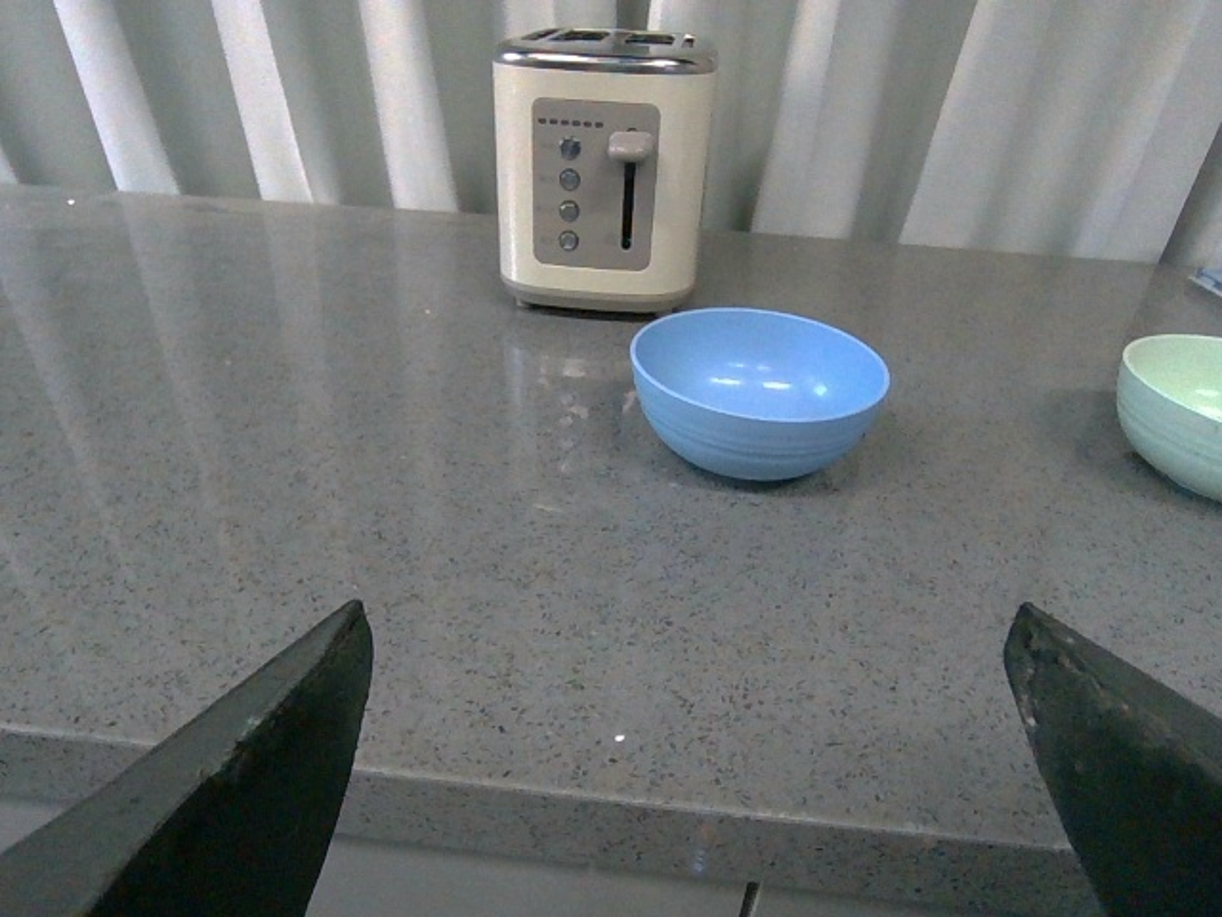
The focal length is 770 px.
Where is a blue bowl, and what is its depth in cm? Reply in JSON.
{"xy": [757, 392], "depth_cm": 45.6}
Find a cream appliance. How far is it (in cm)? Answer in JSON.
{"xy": [604, 109], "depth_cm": 48.8}
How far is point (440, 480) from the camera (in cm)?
38.8
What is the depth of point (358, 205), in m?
0.842
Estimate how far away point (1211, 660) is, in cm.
30.1
